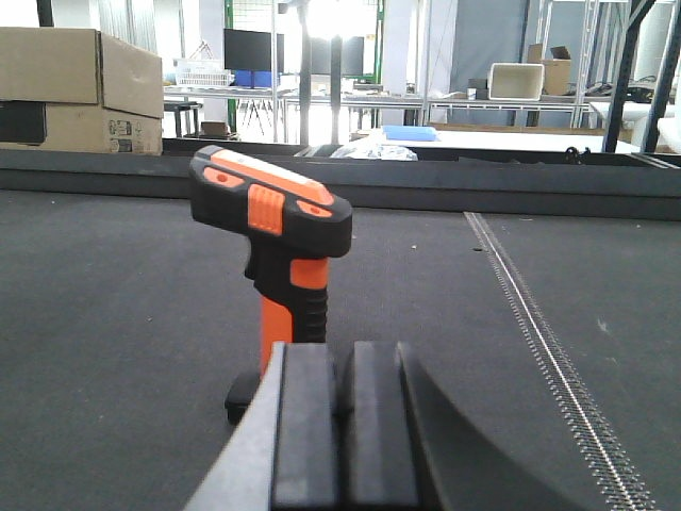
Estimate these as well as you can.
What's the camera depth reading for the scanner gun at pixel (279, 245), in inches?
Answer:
12.0
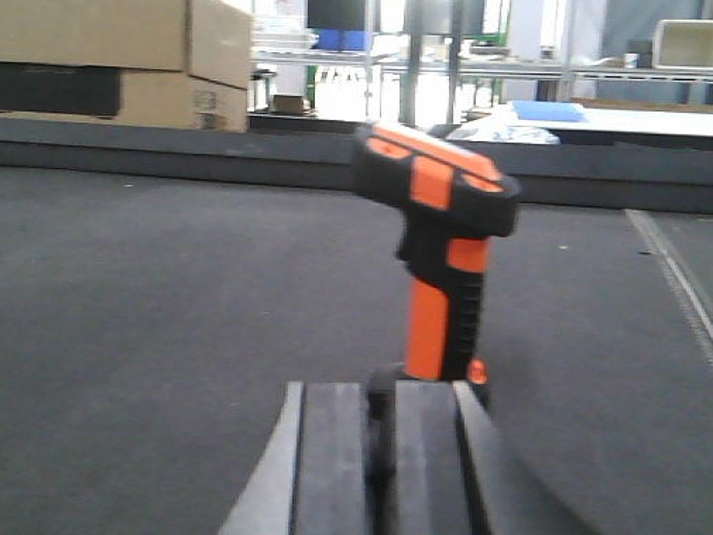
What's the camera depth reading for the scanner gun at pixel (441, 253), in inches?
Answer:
15.4
